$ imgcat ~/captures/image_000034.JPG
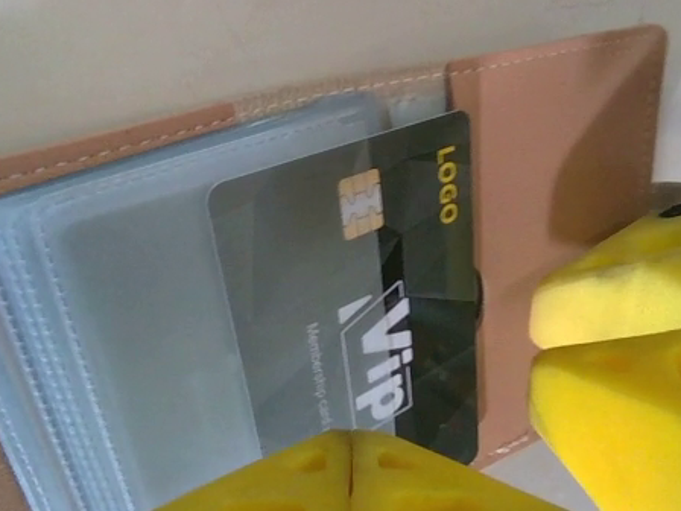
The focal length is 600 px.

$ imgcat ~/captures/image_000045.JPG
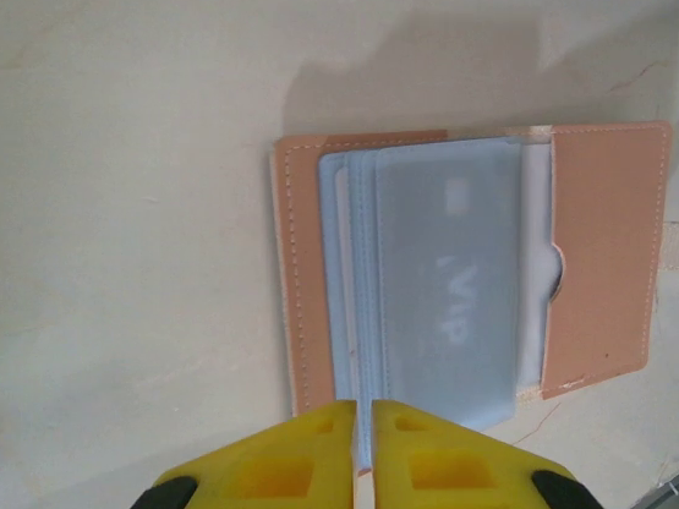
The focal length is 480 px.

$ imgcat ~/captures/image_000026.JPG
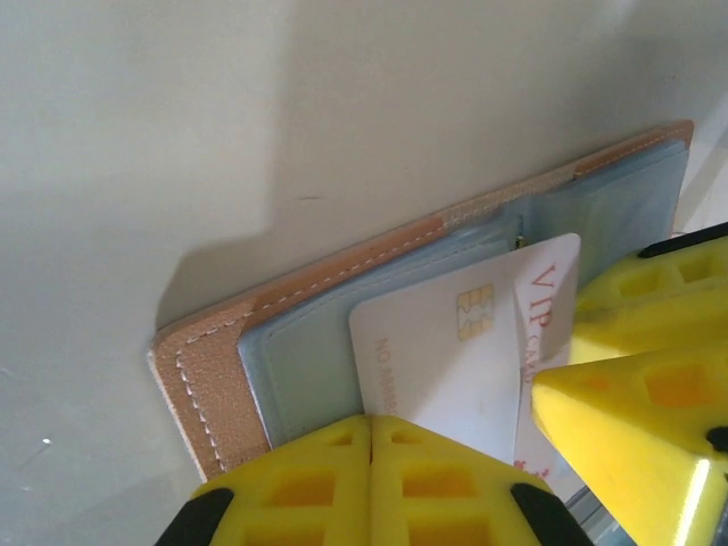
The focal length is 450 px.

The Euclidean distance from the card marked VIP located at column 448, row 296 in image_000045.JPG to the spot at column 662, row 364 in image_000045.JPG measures 7in.
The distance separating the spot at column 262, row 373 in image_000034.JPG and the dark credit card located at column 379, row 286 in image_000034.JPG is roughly 1in.
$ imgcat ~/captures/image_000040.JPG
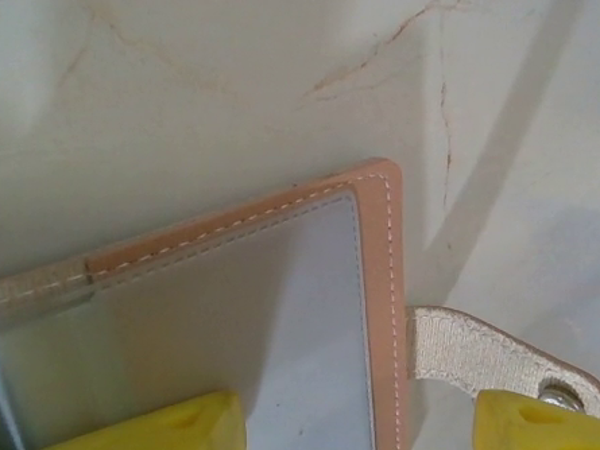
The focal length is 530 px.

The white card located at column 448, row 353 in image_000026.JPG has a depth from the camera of 4in.
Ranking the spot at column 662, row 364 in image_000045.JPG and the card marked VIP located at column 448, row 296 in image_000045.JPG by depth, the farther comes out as the spot at column 662, row 364 in image_000045.JPG.
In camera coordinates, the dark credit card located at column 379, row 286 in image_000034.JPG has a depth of 5in.
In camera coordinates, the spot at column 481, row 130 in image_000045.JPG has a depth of 6in.
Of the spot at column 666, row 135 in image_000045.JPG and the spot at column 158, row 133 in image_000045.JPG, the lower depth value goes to the spot at column 158, row 133 in image_000045.JPG.
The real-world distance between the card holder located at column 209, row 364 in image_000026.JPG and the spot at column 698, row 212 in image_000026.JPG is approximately 7in.
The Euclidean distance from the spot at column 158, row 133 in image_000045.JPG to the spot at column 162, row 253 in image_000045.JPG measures 1in.
